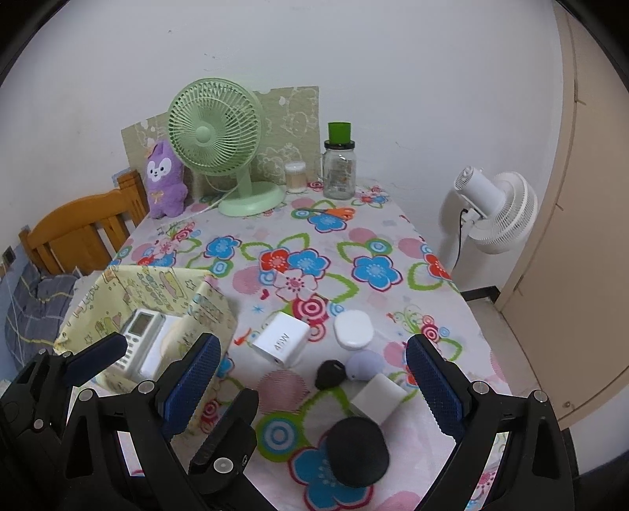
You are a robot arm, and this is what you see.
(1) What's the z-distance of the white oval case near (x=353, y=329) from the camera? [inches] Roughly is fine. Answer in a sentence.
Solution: The estimated depth of the white oval case near (x=353, y=329) from the camera is 11 inches.
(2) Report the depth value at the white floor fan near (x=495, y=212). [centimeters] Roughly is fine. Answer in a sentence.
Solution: From the lens, the white floor fan near (x=495, y=212) is about 55 centimeters away.
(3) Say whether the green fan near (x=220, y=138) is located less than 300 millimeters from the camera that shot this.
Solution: no
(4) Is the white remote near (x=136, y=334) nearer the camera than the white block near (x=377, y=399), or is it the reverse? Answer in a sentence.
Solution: In the depth comparison of the white remote near (x=136, y=334) and the white block near (x=377, y=399), the closer one is the white block.
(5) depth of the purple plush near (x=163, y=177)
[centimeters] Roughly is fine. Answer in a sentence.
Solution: In camera coordinates, the purple plush near (x=163, y=177) has a depth of 51 centimeters.
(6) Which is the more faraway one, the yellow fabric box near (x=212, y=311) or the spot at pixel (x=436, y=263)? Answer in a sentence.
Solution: Of the yellow fabric box near (x=212, y=311) and the spot at pixel (x=436, y=263), the one farther from the camera is the spot at pixel (x=436, y=263).
